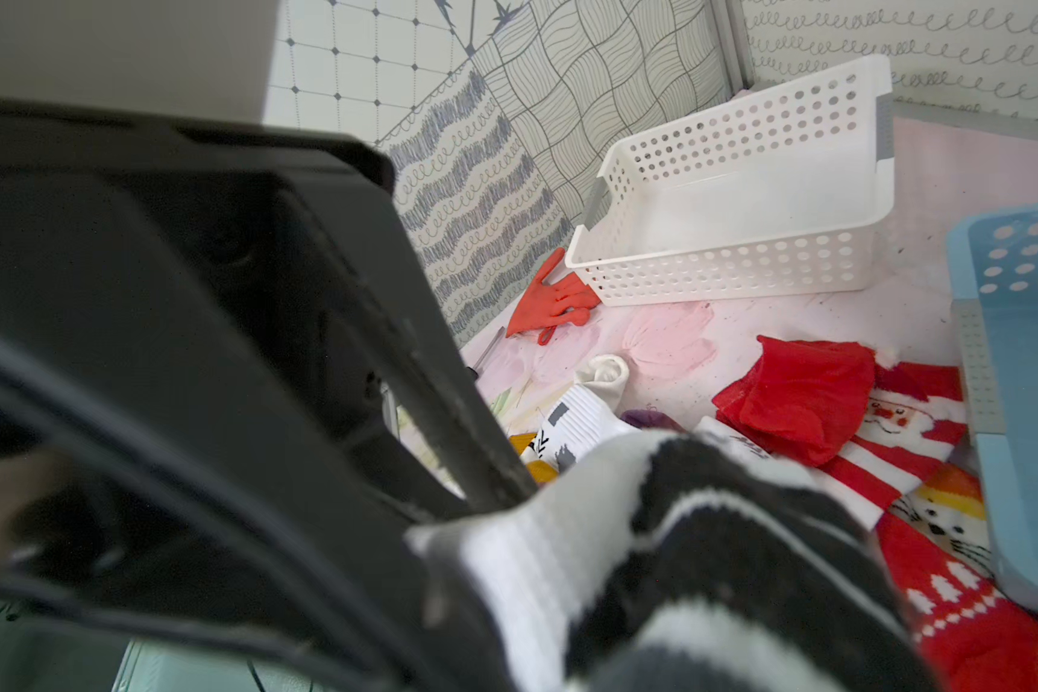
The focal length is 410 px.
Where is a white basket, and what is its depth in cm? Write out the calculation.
Pixel: (747, 275)
Endpoints: (594, 191), (894, 171)
Span in the image = √((894 - 594)² + (191 - 171)²) = 301 px
Physical span ≈ 30.3 cm
Depth = focal length × physical span / span in the image = 410 × 30.3 / 301 = 41.3 cm
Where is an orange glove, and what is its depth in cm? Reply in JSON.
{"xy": [553, 299], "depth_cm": 54.5}
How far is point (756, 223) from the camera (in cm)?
45.2
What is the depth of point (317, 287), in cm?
7.2
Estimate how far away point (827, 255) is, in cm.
33.0
